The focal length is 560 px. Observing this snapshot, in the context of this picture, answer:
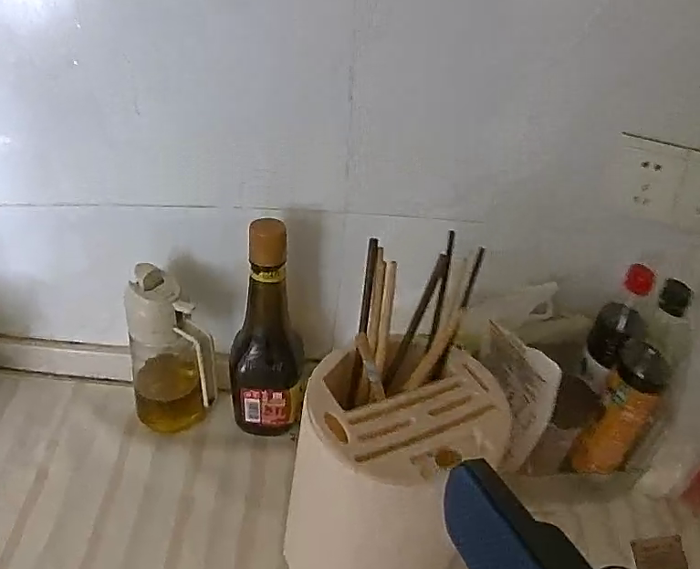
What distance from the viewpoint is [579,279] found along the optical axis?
1.756 ft

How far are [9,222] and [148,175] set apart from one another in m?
0.155

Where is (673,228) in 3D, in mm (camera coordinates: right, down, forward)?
(345, -57, 513)

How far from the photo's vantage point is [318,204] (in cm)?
48.7

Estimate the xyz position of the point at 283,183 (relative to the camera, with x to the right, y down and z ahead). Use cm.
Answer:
(-5.6, -8.7, 47.4)

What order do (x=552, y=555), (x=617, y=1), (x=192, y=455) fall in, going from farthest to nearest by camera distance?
(x=192, y=455)
(x=617, y=1)
(x=552, y=555)

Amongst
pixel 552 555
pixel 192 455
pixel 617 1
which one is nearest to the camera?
pixel 552 555

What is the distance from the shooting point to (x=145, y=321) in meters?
0.440

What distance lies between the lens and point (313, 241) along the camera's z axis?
1.648ft

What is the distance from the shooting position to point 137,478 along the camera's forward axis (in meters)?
0.462

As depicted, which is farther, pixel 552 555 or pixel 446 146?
pixel 446 146

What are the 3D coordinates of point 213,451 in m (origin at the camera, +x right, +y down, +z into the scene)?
(-0.126, 0.159, 0.502)

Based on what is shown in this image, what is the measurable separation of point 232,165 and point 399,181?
0.145 metres

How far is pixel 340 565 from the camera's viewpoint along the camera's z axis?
1.137 ft

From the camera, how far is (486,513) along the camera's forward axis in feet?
0.331

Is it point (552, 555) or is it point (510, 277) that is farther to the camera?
point (510, 277)

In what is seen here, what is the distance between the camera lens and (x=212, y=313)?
1.731 ft

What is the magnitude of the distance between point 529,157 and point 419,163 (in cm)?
10.3

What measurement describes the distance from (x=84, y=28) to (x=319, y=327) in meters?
0.350

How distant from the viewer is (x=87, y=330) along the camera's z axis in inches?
20.99

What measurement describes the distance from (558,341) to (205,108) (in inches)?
15.55

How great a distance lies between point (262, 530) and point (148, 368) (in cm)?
17.6

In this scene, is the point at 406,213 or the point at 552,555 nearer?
the point at 552,555
